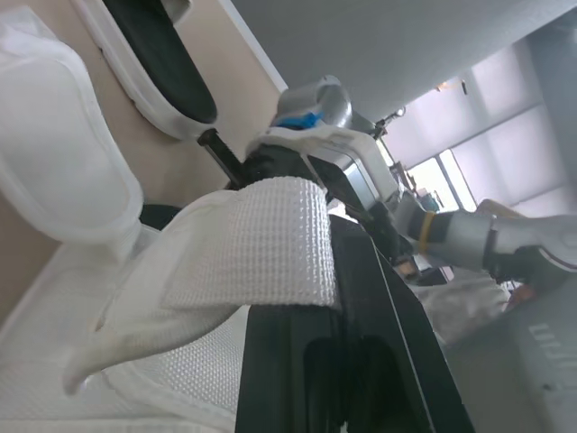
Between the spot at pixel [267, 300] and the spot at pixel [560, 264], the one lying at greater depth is the spot at pixel [560, 264].
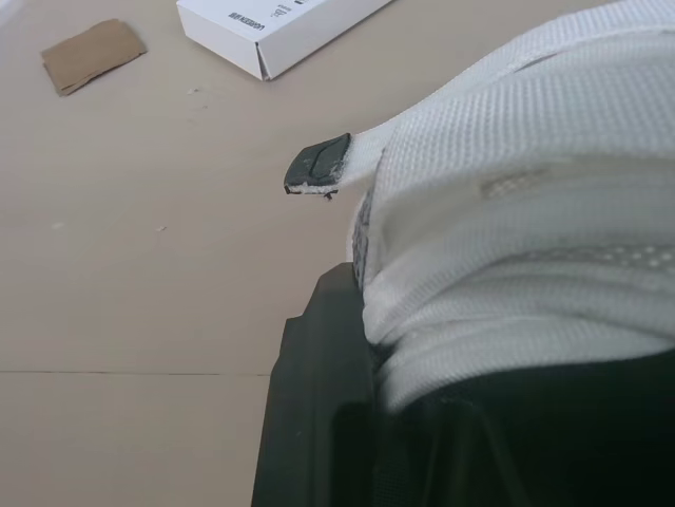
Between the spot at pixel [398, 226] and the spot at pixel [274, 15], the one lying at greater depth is the spot at pixel [274, 15].
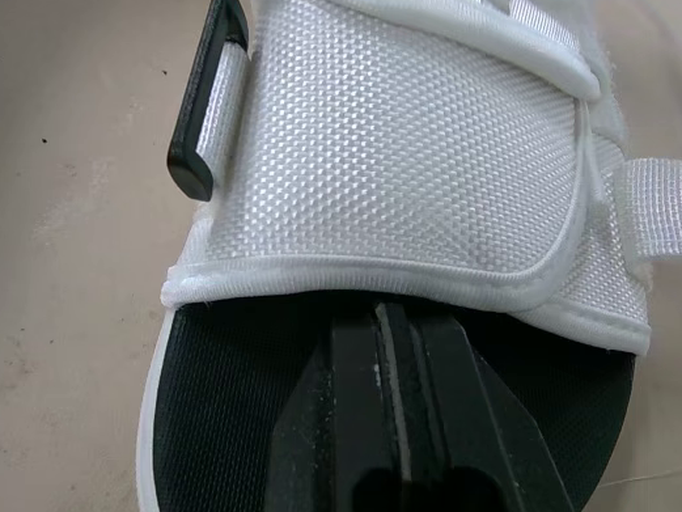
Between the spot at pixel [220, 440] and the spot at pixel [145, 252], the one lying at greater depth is the spot at pixel [145, 252].
